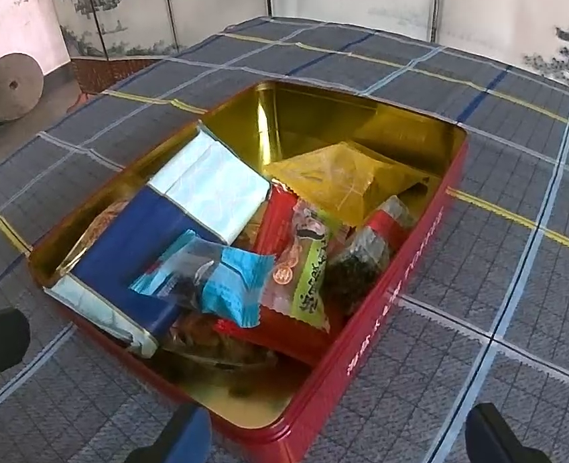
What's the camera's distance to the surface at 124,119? About 42.3cm.
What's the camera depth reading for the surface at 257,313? About 16.1cm.
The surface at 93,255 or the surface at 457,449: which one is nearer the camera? The surface at 457,449.
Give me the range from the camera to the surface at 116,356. About 15.8cm.
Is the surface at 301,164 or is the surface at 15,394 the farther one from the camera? The surface at 301,164.
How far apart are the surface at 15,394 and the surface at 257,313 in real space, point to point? About 16.1cm.
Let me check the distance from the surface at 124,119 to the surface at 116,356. About 33.6cm.
